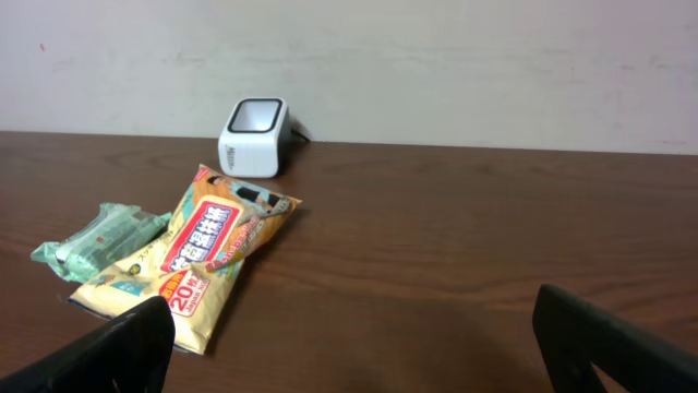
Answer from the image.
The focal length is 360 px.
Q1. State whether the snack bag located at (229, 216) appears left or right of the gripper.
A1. Should be left.

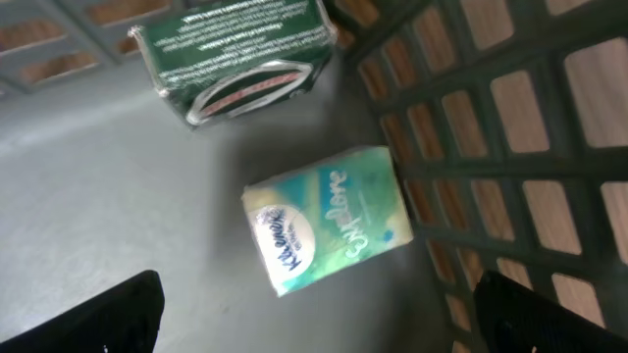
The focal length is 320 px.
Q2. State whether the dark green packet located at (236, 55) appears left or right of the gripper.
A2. Should be left.

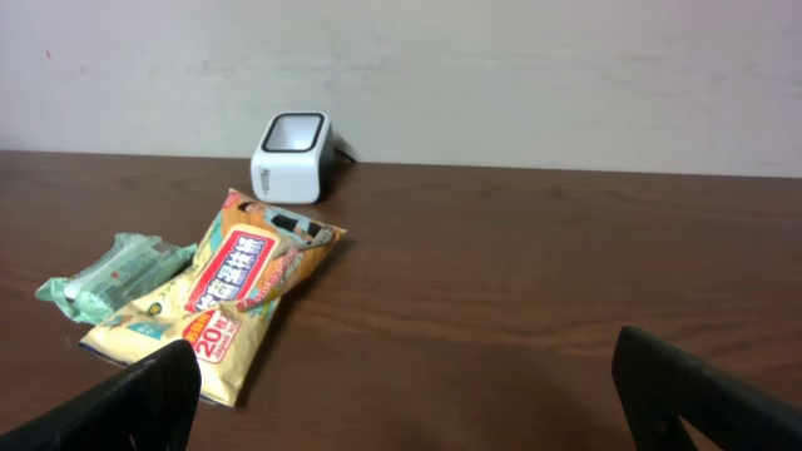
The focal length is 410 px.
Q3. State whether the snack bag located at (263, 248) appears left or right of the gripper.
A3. Should be left.

